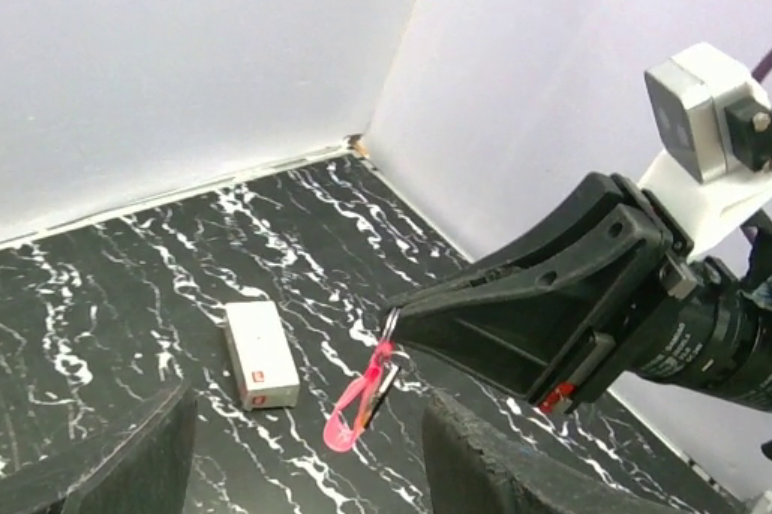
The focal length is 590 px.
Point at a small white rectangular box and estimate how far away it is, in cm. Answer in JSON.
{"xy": [266, 370], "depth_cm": 58.0}
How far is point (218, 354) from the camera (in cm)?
62.1
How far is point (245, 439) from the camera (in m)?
0.565
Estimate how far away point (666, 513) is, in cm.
7.4
